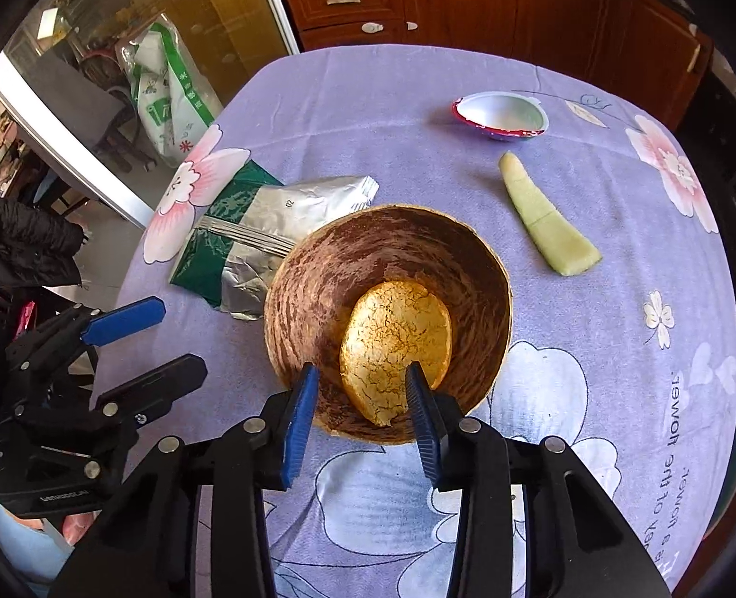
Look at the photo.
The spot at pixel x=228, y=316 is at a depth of 16.3 centimetres.
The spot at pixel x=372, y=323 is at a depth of 13.3 centimetres.
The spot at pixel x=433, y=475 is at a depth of 6.9 centimetres.
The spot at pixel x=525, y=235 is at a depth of 15.3 centimetres.
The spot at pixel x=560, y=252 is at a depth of 13.8 centimetres.
